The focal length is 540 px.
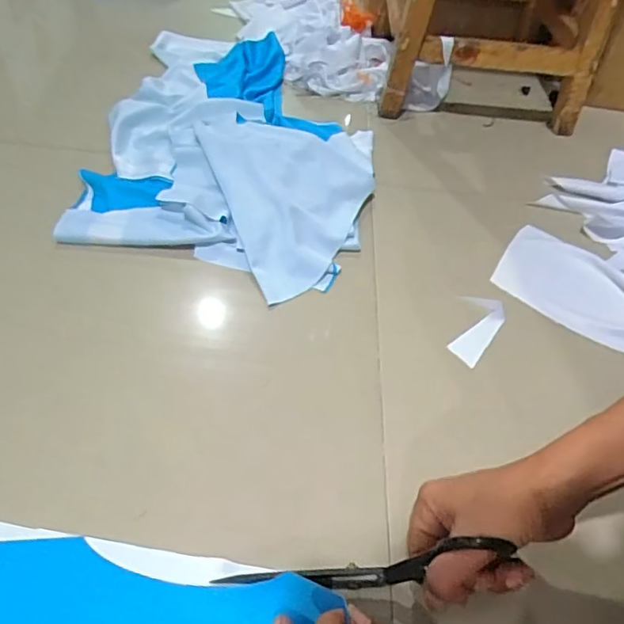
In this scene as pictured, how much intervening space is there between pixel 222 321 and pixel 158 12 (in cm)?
102.1

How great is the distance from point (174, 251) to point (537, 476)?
0.443 m

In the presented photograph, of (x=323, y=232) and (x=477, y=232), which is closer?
(x=323, y=232)

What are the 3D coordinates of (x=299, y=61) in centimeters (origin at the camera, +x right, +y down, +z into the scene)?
(-2.1, -42.1, 91.5)

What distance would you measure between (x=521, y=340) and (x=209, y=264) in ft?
1.187

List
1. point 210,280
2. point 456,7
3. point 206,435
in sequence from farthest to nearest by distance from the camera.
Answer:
point 456,7 → point 210,280 → point 206,435

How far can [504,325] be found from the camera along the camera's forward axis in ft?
2.020

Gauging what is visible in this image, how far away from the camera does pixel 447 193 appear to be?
30.85 inches

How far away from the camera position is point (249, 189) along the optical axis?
0.645m

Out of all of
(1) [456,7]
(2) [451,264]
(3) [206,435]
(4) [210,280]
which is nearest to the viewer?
(3) [206,435]

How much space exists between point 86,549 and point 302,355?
0.262m

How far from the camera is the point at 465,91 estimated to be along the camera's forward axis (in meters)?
1.001

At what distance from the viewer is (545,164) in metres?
0.841

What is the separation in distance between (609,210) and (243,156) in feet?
1.651

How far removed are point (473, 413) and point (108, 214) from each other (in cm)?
46.7

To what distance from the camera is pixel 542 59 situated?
832mm

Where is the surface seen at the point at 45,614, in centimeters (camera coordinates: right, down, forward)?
(-19.2, 21.8, 39.2)

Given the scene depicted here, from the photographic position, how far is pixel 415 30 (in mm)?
784

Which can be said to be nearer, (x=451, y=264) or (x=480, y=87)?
(x=451, y=264)

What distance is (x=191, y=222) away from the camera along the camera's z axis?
2.088 feet

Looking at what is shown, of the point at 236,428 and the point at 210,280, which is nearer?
the point at 236,428

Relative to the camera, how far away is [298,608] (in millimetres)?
384

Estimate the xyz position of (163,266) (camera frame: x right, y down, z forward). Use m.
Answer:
(-0.169, -0.052, 0.620)
